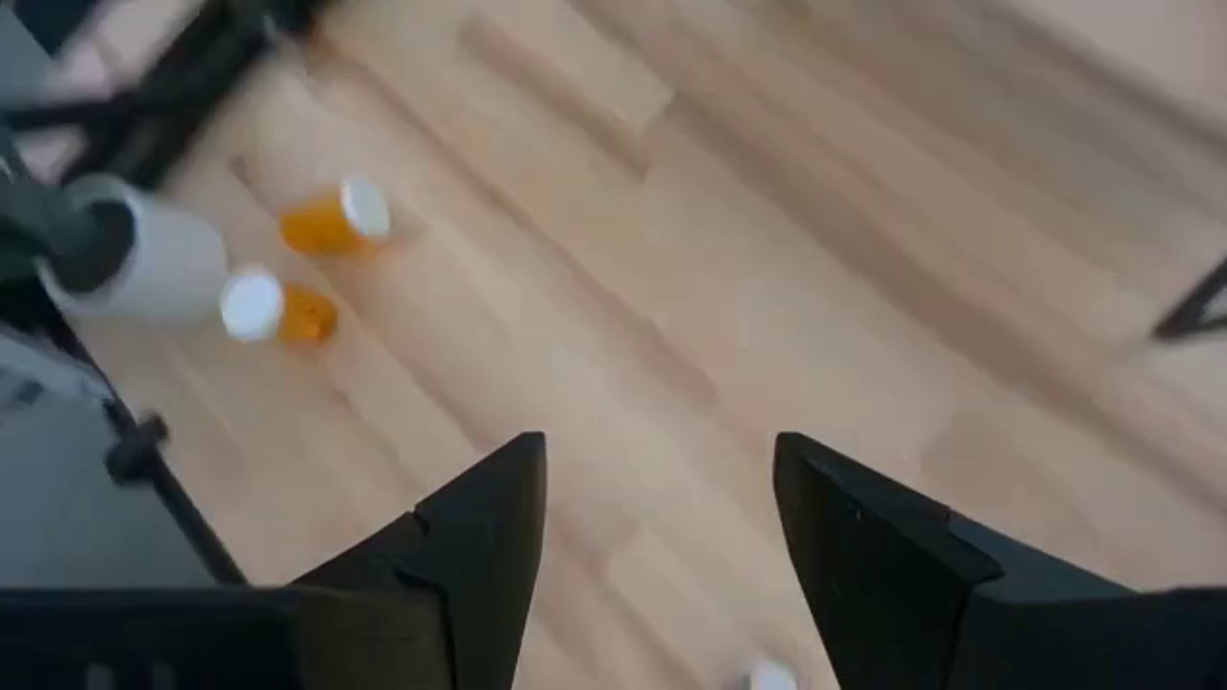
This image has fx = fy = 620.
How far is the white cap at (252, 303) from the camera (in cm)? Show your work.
Actual span ≈ 4.8 cm
Edges: (252, 267), (252, 340)
Span in the image = 340 − 267 = 73 px
Distance from the camera = focal length × actual span ÷ span in the image = 620 × 4.8 ÷ 73 = 40.8 cm
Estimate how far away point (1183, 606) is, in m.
0.039
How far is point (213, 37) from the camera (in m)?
0.521
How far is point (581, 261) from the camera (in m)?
0.427
